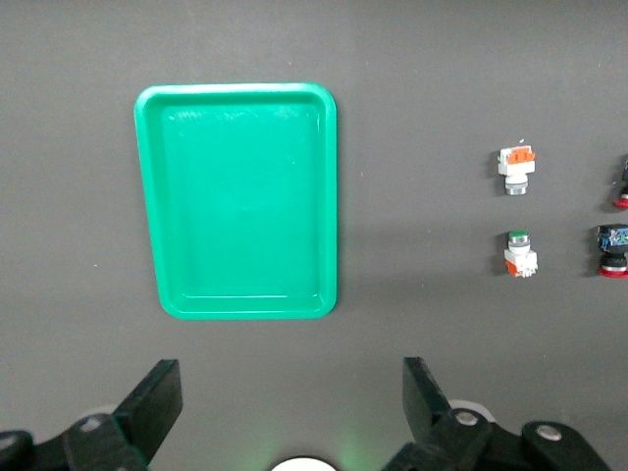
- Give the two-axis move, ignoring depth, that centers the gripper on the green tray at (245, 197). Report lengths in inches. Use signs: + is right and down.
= -3.7, -3.5
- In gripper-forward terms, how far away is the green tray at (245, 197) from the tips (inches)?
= 15.5
